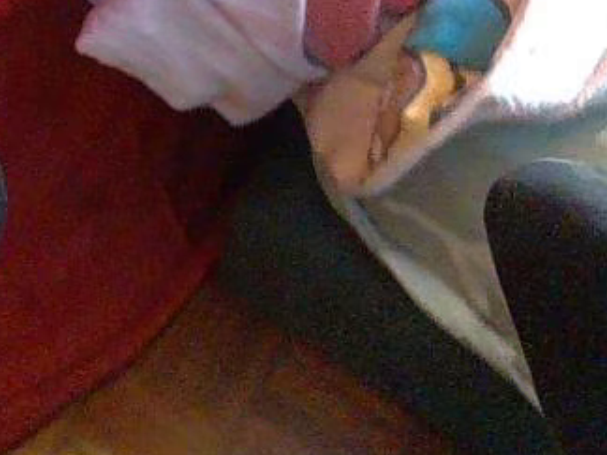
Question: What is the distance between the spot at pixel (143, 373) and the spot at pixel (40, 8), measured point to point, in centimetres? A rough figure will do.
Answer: Around 42 cm, point to point.

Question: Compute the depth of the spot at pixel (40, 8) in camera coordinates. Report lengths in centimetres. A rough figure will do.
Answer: 30 cm, roughly.

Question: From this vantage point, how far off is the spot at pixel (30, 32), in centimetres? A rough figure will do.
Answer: It's 30 cm away.

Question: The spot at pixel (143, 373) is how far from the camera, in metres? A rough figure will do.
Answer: 0.66 m or so.

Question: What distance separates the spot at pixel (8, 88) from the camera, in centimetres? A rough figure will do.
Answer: 32 cm from the camera.

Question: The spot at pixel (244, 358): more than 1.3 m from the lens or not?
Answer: no

